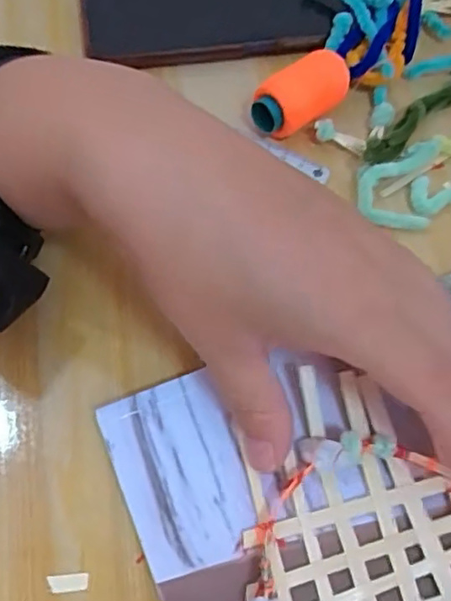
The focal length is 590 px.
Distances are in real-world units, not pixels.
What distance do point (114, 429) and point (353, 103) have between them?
0.225m

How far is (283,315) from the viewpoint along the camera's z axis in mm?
186

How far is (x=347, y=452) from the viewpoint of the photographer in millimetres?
225

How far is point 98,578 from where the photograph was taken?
213 millimetres

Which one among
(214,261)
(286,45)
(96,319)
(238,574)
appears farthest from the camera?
(286,45)

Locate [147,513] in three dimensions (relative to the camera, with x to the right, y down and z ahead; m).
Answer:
(-0.030, 0.079, 0.218)

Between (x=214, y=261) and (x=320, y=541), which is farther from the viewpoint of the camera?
(x=320, y=541)

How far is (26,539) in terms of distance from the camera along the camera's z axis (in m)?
0.217

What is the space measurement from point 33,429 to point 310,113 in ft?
0.678

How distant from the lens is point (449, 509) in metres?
0.229

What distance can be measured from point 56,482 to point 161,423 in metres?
0.047

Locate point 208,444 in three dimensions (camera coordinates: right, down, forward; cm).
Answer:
(-0.8, 5.7, 23.4)

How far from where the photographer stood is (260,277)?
180 millimetres

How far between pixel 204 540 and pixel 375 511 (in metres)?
0.065

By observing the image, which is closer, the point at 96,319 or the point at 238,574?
the point at 238,574

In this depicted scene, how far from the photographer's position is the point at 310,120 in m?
0.315

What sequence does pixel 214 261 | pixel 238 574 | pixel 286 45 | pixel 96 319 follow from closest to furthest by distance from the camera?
pixel 214 261 < pixel 238 574 < pixel 96 319 < pixel 286 45

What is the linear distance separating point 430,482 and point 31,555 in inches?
6.00

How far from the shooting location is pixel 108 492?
0.741 ft

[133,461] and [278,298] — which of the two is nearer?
[278,298]

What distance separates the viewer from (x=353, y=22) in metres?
0.340

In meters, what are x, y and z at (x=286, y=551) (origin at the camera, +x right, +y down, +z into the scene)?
(0.021, 0.092, 0.218)

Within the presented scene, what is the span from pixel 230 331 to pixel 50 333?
10.0 centimetres
